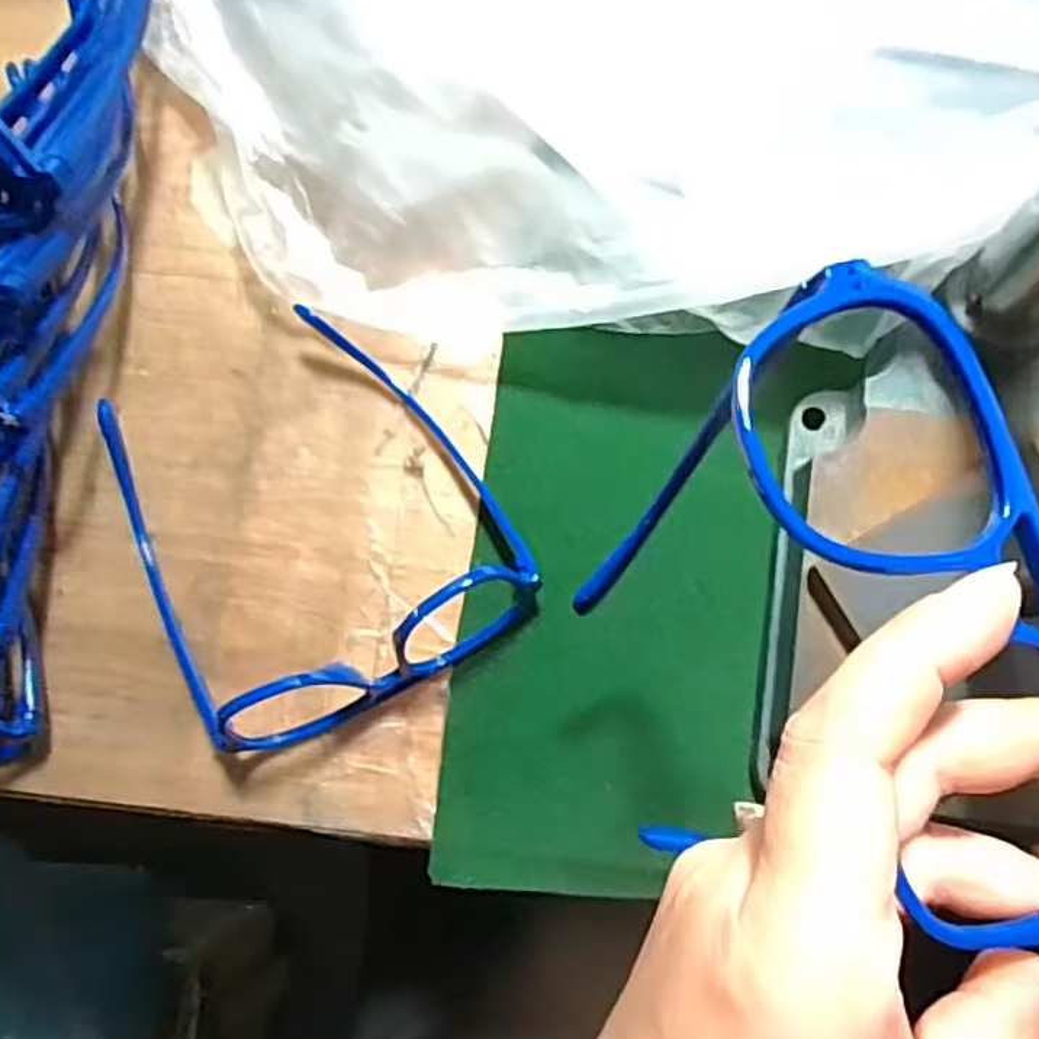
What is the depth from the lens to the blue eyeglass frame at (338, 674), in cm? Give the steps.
Opposite edges: (295, 309), (462, 663)
Physical size across the line of sight ≈ 13.6 cm
Size in pixels = √((462 − 295)² + (663 − 309)²) = 391 px
Focal length ≈ 870 px
Depth = focal length × physical size ÷ size in pixels = 870 × 13.6 ÷ 391 = 30.3 cm
